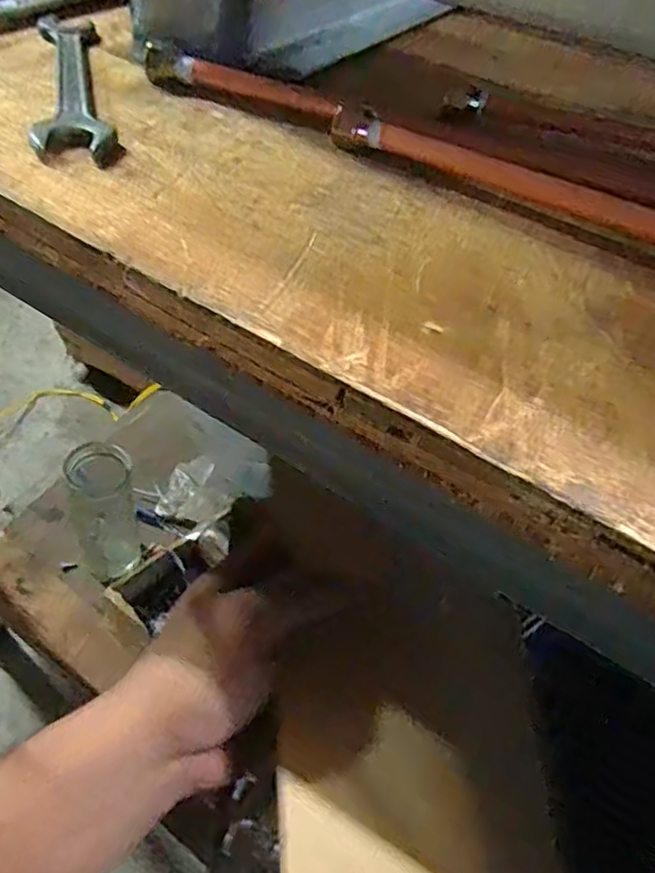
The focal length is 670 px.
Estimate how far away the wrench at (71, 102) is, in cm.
25.5
